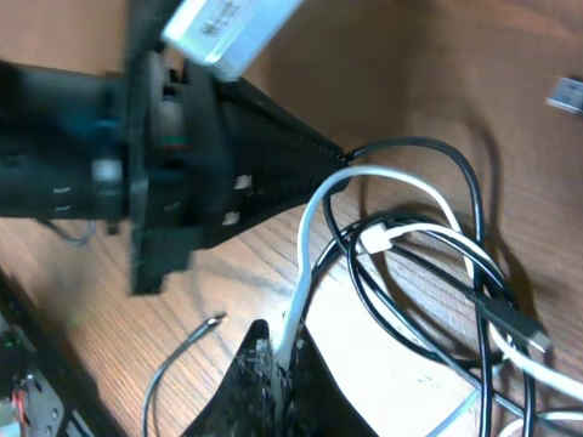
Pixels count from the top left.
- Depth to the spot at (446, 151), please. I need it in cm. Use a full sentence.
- The range from the camera to the spot at (446, 151) is 20.7 centimetres.
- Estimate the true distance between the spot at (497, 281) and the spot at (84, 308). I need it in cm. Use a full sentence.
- The real-world distance between the spot at (497, 281) and the spot at (84, 308) is approximately 35.3 centimetres.
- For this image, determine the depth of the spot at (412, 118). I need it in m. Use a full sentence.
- Looking through the camera, the spot at (412, 118) is about 0.223 metres away.
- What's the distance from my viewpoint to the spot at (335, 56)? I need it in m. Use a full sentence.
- The spot at (335, 56) is at a depth of 0.249 metres.
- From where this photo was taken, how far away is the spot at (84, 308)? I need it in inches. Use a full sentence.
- Seen from the camera, the spot at (84, 308) lies at a depth of 14.6 inches.
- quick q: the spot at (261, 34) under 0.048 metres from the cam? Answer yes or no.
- No.
